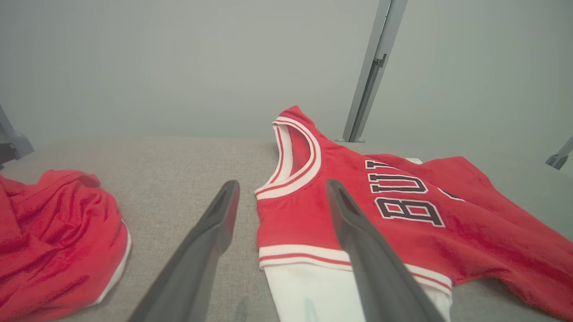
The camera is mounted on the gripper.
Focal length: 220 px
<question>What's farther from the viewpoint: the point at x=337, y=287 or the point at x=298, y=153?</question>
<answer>point at x=298, y=153</answer>
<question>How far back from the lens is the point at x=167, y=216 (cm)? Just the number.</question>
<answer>21.8</answer>
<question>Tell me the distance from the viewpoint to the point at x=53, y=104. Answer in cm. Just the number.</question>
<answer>53.6</answer>
